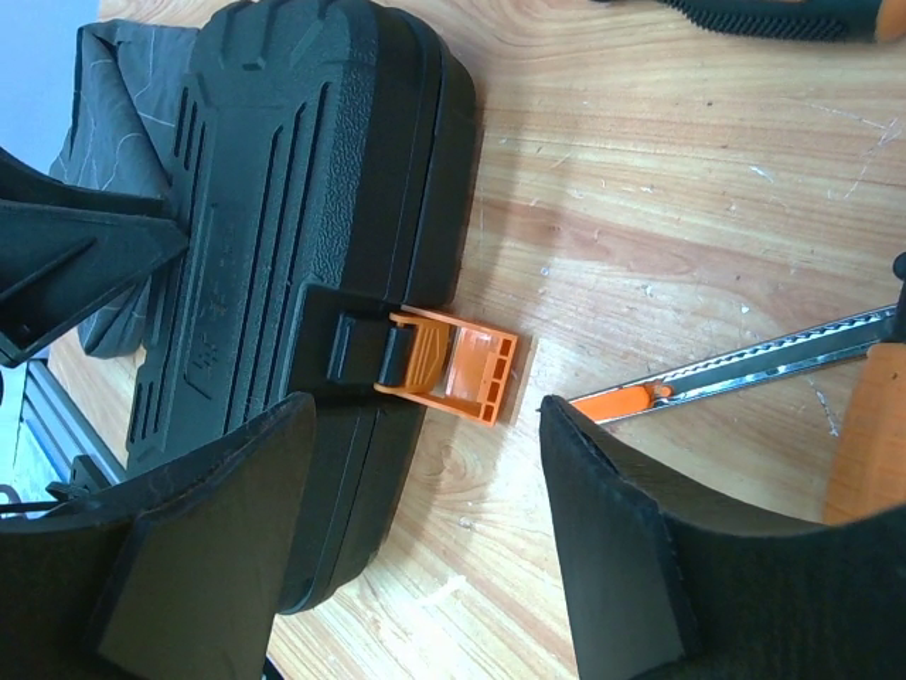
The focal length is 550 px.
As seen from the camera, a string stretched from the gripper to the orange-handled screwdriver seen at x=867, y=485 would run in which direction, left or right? right
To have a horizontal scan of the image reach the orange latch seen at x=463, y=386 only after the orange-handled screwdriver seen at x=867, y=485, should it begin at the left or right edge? right
